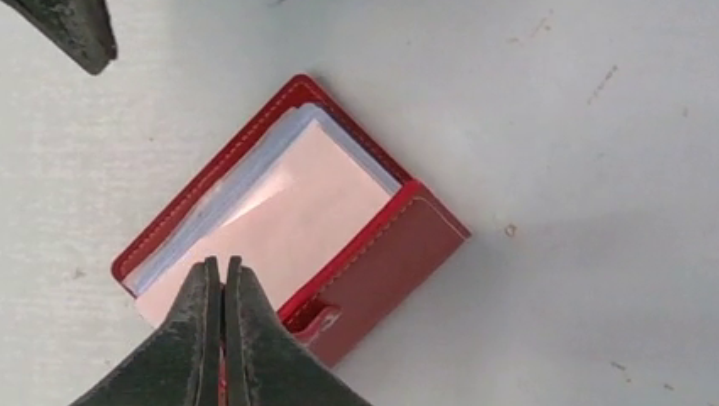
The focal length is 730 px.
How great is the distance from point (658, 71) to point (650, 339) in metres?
0.09

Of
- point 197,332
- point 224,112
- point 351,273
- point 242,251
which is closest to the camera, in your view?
point 197,332

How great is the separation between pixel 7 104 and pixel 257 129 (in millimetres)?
106

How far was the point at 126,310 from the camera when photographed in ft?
0.89

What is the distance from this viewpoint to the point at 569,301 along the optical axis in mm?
263

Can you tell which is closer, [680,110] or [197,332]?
[197,332]

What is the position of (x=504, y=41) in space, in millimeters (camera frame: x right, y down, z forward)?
(49, -56, 264)

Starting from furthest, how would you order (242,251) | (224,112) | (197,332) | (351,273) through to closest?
(224,112) → (242,251) → (351,273) → (197,332)

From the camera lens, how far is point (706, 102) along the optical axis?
10.26 inches

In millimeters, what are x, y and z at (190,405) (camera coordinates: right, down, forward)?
(-18, 22, 77)

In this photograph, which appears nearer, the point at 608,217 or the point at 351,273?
the point at 351,273

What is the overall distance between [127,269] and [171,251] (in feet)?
0.07

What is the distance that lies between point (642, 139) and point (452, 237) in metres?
0.07

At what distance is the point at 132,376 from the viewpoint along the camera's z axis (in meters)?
0.09

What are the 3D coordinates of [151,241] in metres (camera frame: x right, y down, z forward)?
(-0.078, 0.014, 0.264)

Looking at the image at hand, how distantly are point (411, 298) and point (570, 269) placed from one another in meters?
0.05

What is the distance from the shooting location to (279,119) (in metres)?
0.26

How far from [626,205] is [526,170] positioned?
0.111 feet

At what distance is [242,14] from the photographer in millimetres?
270

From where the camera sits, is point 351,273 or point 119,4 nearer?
point 351,273

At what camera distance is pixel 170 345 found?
9.6 cm

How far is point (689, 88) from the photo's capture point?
0.856 feet

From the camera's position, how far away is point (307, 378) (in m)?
0.09
